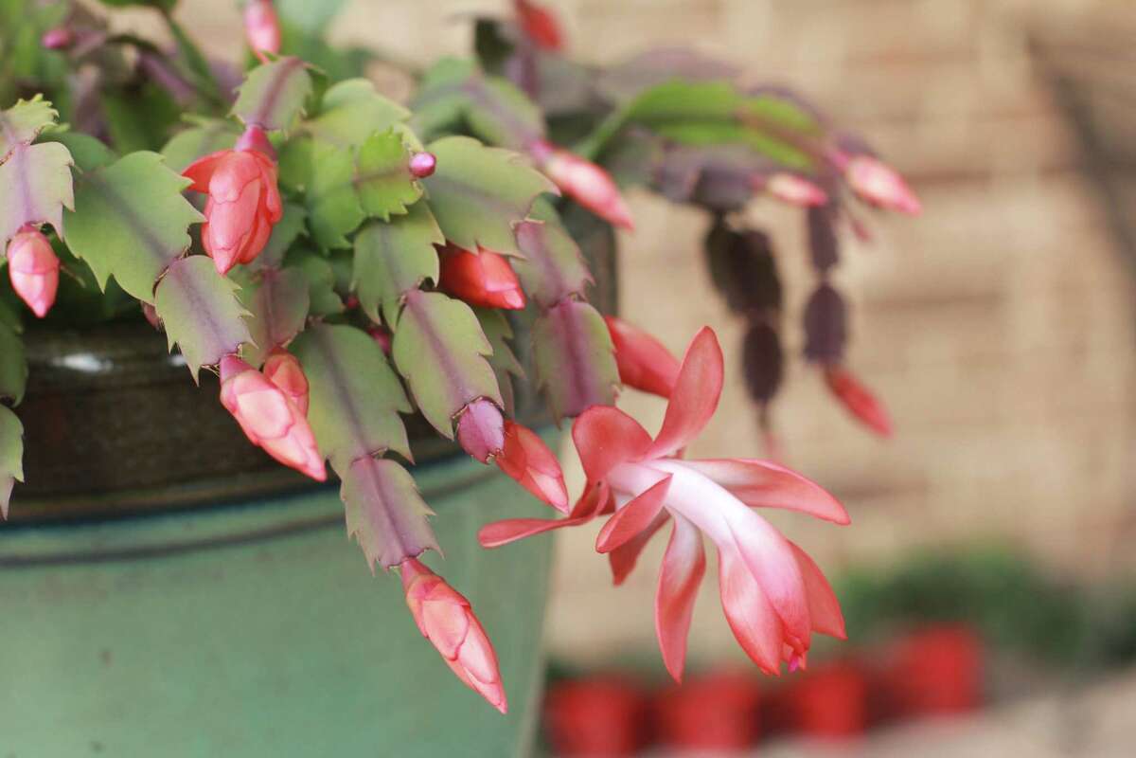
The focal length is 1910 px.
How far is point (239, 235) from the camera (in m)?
0.426
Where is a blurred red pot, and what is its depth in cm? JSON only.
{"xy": [710, 712], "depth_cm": 173.4}
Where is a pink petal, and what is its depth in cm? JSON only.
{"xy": [772, 486], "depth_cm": 45.0}
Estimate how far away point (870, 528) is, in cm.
193.4
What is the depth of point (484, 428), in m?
0.430
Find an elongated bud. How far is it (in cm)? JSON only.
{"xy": [453, 631], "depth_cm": 41.6}
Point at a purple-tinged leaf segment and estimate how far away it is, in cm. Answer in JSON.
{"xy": [443, 357], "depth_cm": 43.9}
